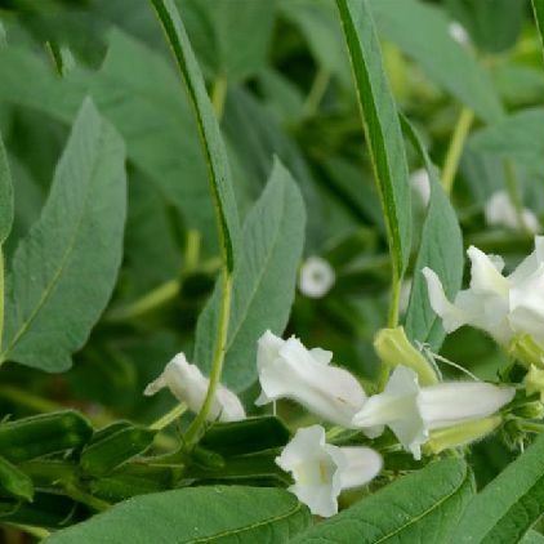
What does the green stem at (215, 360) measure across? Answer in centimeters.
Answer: Roughly 0.2 cm.
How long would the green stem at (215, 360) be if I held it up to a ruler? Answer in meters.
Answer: Roughly 0.032 m.
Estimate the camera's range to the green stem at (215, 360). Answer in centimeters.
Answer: Roughly 36.2 cm.
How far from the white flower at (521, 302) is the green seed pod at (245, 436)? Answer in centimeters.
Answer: Roughly 5.8 cm.
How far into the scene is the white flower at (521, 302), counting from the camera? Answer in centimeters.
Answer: Roughly 33.1 cm.
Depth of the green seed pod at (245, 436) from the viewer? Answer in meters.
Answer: Roughly 0.351 m.
